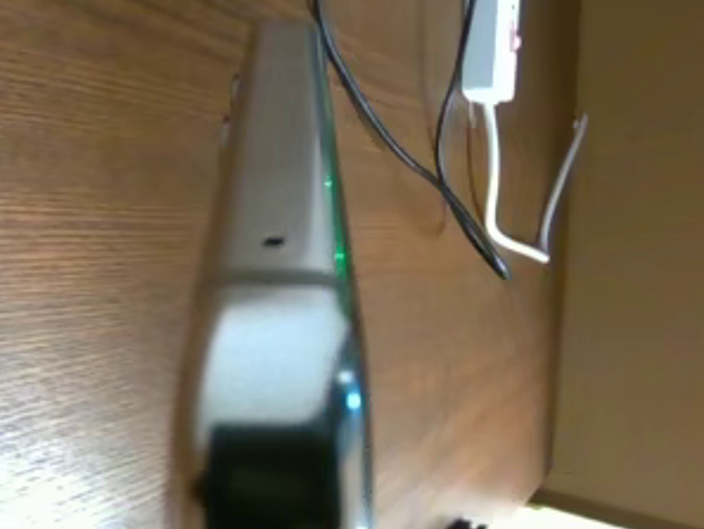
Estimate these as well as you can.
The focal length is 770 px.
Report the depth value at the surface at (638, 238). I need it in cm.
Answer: 89.6
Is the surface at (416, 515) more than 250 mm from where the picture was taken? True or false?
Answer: True
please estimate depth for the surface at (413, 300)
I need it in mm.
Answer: 517
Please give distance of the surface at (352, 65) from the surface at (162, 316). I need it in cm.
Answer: 18.9
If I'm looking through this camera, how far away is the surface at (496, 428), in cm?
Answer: 71.8
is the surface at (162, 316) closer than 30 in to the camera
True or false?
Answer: True
